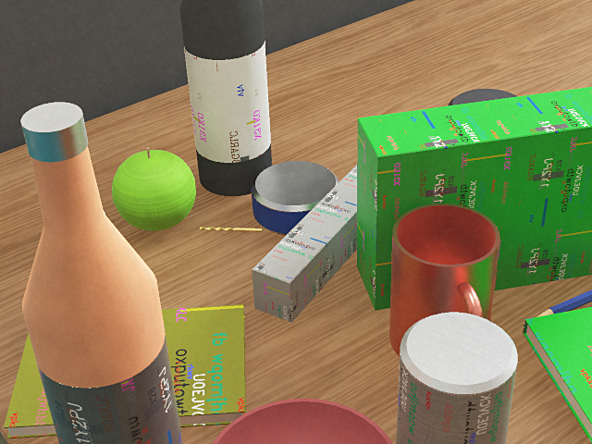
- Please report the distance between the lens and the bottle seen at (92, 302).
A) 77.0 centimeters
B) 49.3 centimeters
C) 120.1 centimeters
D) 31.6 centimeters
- B
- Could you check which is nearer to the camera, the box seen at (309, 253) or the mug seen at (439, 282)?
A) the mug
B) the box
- A
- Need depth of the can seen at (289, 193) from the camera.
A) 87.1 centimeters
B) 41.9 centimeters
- A
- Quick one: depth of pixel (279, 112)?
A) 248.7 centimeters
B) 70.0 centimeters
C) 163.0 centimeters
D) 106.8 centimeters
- D
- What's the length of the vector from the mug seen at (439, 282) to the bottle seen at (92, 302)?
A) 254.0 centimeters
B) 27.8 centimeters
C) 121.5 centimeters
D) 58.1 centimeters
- B
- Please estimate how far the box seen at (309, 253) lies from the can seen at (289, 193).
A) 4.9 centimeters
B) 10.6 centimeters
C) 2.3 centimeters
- B
